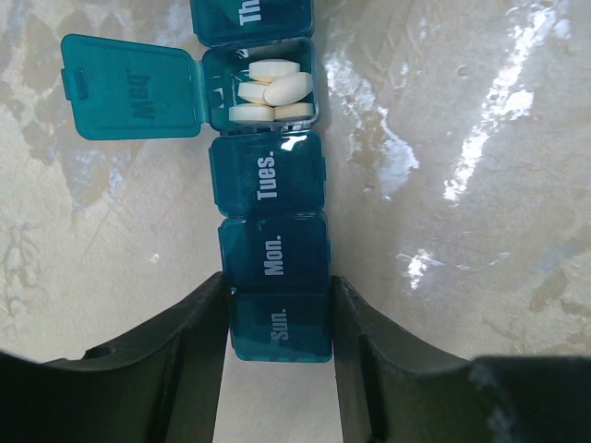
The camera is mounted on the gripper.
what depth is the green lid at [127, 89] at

roughly 10.6 centimetres

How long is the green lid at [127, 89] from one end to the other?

roughly 4.0 centimetres

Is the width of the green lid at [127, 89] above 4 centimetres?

no

